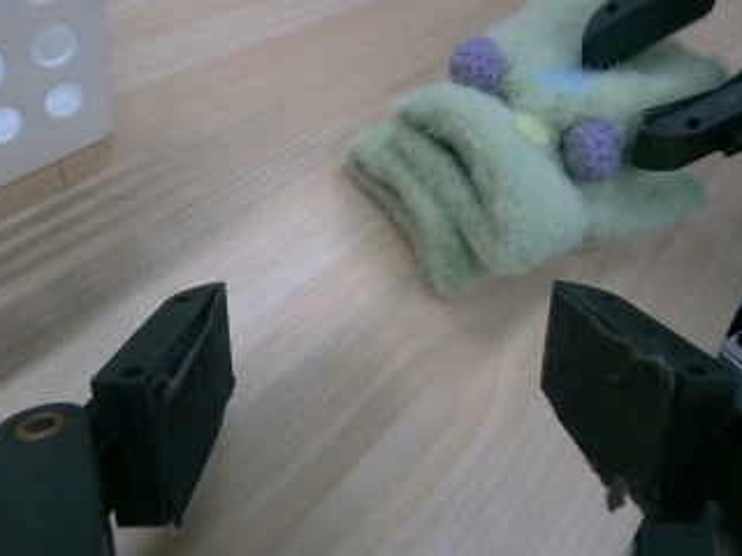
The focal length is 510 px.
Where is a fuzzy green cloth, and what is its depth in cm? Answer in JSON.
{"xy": [502, 179], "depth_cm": 12.8}
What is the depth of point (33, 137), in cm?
11.8
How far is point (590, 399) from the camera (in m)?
0.082
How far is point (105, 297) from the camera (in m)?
0.120
